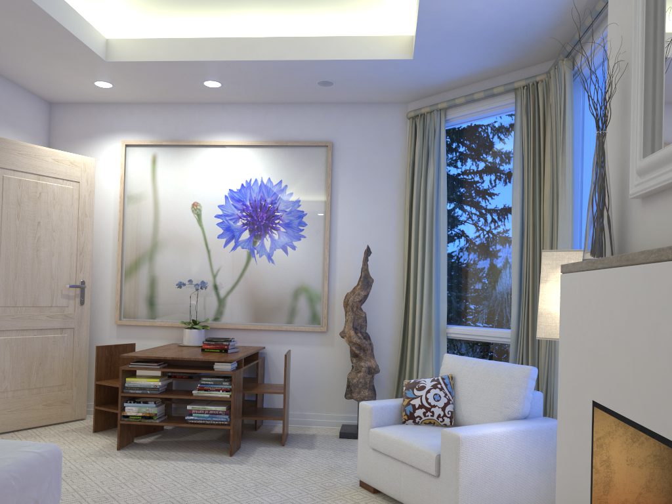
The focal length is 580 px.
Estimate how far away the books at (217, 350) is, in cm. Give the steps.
Endpoints: (201, 350), (239, 350)
Real size ≈ 26.2 cm
Apparent size = 239 - 201 = 38 px
Distance from the camera = focal length · real size / apparent size = 580 · 26.2 / 38 = 399.9 cm
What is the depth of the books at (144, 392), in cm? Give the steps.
Endpoints: (123, 391), (165, 391)
Real size ≈ 27.3 cm
Apparent size = 165 - 123 = 42 px
Distance from the camera = focal length · real size / apparent size = 580 · 27.3 / 42 = 377.0 cm
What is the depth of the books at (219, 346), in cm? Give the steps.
Endpoints: (202, 345), (235, 346)
Real size ≈ 23.1 cm
Apparent size = √((235 - 202)² + (346 - 345)²) = 33 px
Distance from the camera = focal length · real size / apparent size = 580 · 23.1 / 33 = 406.0 cm
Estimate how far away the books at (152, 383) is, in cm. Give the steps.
Endpoints: (125, 382), (171, 382)
Real size ≈ 30.0 cm
Apparent size = 171 - 125 = 46 px
Distance from the camera = focal length · real size / apparent size = 580 · 30.0 / 46 = 378.3 cm
